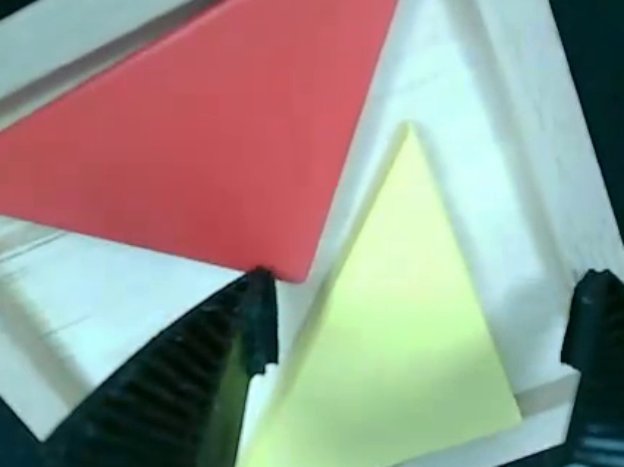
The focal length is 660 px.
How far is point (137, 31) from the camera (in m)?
0.112
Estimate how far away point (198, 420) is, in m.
0.093
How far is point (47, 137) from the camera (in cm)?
11.8
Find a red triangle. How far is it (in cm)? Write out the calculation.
Pixel: (201, 150)
Opposite edges: (171, 34), (309, 265)
Span in the image = √((309 - 171)² + (265 - 34)²) = 269 px
Real span ≈ 5.1 cm
Distance = focal length × real span / span in the image = 660 × 5.1 / 269 = 12.5 cm
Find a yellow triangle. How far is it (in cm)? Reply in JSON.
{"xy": [394, 379], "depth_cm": 14.5}
